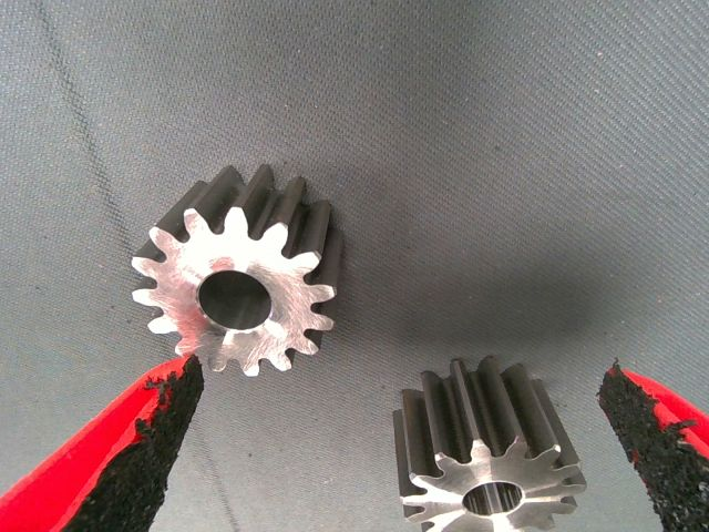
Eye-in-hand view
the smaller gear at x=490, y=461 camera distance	10 cm.
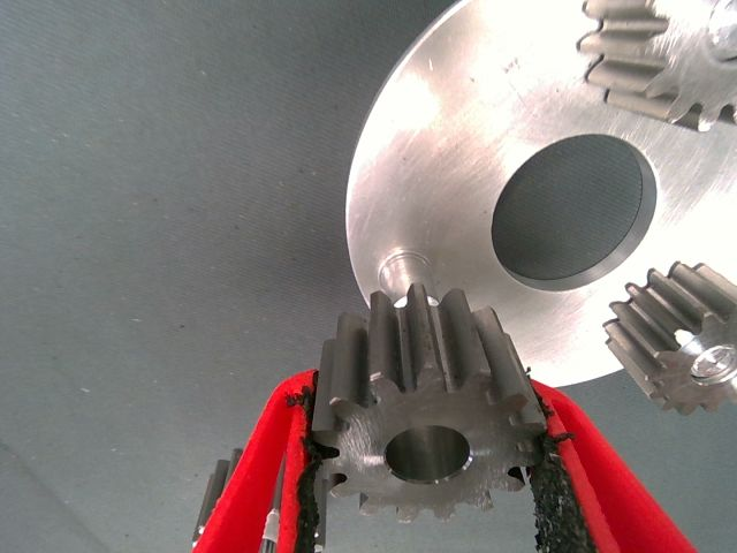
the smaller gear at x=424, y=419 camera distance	7 cm.
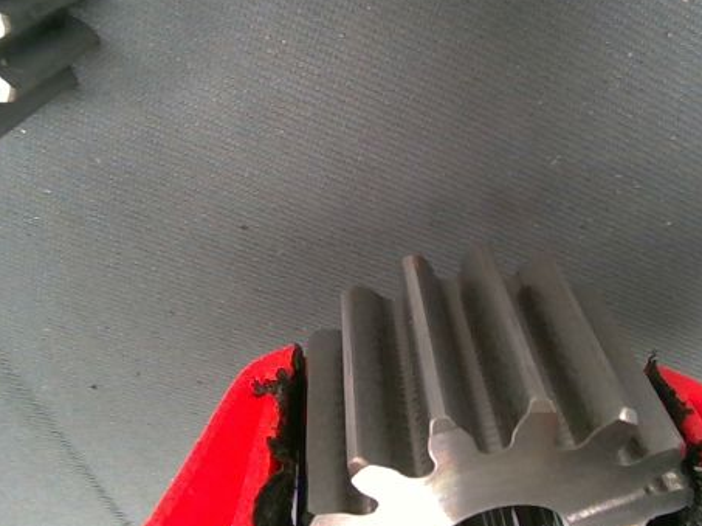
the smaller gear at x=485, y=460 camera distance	7 cm.
